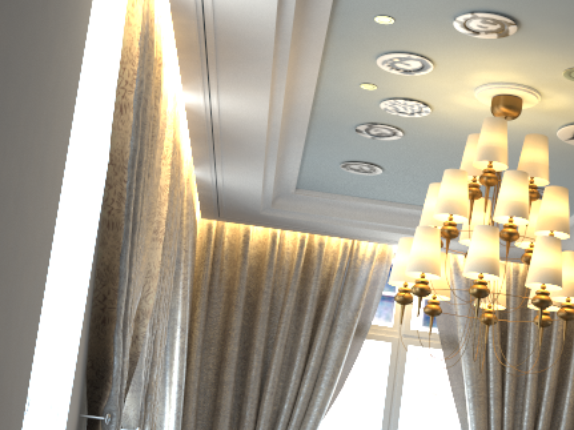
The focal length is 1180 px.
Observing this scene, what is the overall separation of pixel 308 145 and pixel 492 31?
3.50 metres

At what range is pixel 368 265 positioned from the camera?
1374 cm

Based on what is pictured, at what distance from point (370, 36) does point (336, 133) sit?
2.40m

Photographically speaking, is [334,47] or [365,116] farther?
[365,116]

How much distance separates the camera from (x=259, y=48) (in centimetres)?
814

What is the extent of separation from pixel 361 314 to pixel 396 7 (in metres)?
6.47

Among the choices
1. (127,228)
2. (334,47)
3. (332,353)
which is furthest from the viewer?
(332,353)

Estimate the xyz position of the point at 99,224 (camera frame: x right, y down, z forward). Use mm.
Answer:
(-1149, 60, 7257)

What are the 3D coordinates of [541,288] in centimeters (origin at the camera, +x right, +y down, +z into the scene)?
(178, 51, 825)

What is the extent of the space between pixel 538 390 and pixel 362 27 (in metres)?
6.86

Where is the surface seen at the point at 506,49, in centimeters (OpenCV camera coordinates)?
(152, -113, 826)

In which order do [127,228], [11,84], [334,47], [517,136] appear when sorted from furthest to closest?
1. [517,136]
2. [334,47]
3. [127,228]
4. [11,84]

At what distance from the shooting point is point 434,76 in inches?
352

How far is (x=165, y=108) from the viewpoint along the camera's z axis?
30.2 ft

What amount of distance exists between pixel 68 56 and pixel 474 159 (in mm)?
3932

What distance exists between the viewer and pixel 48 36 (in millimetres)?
5112

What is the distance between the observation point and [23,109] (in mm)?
4797

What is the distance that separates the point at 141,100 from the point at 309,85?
90.6 inches

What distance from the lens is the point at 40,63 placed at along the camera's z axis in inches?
198

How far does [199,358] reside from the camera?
526 inches

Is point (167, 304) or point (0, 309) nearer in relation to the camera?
point (0, 309)

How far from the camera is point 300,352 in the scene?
1343 centimetres

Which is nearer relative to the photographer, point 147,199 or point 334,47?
point 147,199
